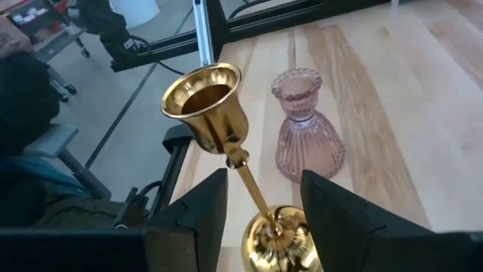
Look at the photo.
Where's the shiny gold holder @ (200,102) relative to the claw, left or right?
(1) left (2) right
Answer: 1
